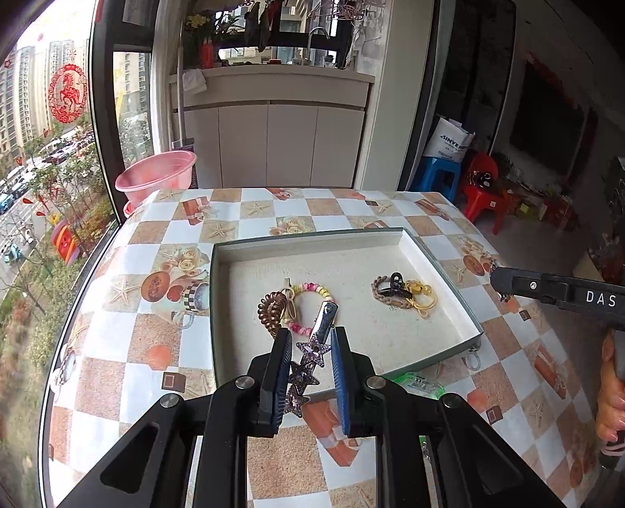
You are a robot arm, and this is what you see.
> How far away from the viewer does the surface at (195, 99) sit?
Options: 24.2 cm | 40.0 cm | 66.2 cm | 109.4 cm
109.4 cm
> i need the depth for the surface at (274, 418)
Options: 3.5 cm | 1.9 cm | 6.6 cm
6.6 cm
> How far back from the lens is the surface at (197, 120)?
Options: 69.2 cm | 118.4 cm
118.4 cm
> How far away from the viewer does the surface at (283, 229) sit?
Options: 40.1 cm | 20.9 cm | 10.9 cm | 76.7 cm
40.1 cm
> Given the surface at (369, 62) and the surface at (474, 339), return the one farther from the camera.
Options: the surface at (474, 339) | the surface at (369, 62)
the surface at (369, 62)
> Is the surface at (366, 74) nearer than 200 cm to the camera or not?
Options: Yes | No
Yes
